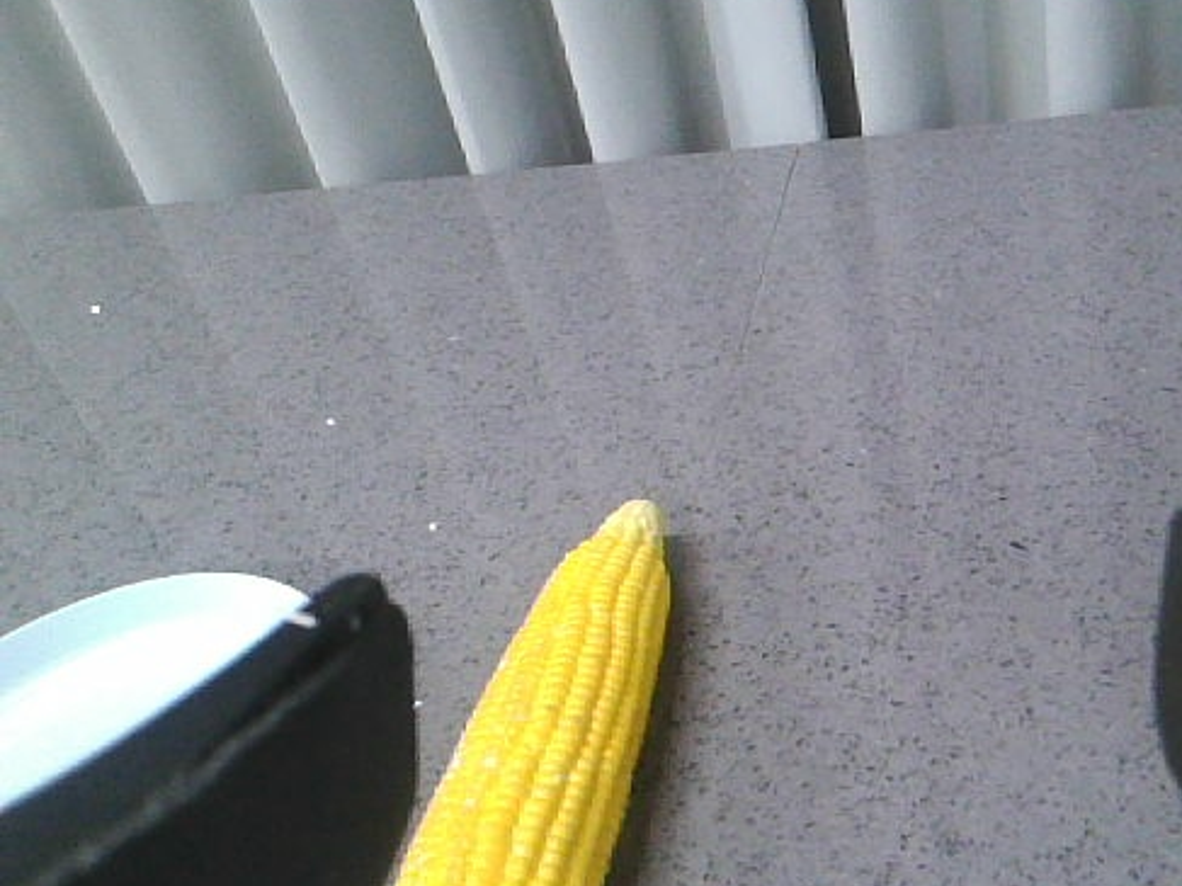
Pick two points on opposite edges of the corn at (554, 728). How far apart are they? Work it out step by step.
Real span ≈ 4.9 cm
Edges: (477, 707), (641, 752)
Apparent span = √((641 − 477)² + (752 − 707)²) = 170 px
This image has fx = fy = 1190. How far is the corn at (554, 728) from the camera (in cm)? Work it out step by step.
Distance = focal length × real span / apparent span = 1190 × 4.9 / 170 = 34.3 cm
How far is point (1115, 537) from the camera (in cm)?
41.6
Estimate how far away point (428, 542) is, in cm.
47.6
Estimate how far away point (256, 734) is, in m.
0.085
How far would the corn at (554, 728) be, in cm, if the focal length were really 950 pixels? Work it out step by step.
Distance = focal length × real span / apparent span = 950 × 4.9 / 170 = 27.4 cm
